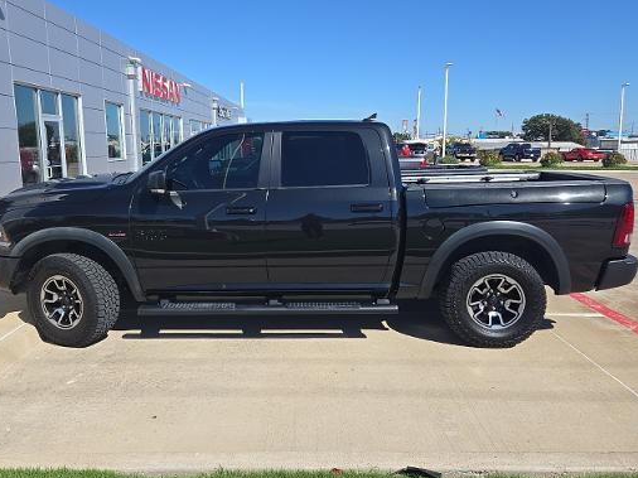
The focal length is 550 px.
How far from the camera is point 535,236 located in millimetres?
4592

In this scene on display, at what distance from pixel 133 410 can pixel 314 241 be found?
189cm

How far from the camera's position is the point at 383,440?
336 cm

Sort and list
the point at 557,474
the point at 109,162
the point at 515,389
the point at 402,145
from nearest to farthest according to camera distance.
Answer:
the point at 557,474
the point at 515,389
the point at 109,162
the point at 402,145

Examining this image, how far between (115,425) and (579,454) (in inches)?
110

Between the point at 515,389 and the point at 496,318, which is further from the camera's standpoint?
the point at 496,318

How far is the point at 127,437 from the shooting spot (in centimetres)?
336

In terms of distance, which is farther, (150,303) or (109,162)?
(109,162)

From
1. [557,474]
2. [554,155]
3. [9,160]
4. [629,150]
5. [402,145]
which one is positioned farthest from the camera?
[629,150]

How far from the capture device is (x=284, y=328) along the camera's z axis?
5.25 meters

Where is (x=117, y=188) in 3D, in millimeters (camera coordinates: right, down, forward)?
(-1718, -431, 4592)

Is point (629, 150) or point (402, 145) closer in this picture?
point (402, 145)

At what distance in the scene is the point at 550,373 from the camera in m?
4.37

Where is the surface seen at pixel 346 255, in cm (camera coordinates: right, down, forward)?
(22, 13, 462)

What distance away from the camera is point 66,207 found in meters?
4.51

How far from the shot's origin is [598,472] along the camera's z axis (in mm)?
3044

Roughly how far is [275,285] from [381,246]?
0.96 meters

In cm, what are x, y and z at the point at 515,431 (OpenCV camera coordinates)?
(120, 118, 350)

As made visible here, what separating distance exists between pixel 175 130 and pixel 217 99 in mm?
9818

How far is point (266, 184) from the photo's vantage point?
463cm

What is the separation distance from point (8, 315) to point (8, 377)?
131 cm

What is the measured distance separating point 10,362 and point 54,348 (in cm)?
39

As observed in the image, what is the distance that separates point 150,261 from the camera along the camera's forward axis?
4.60 meters
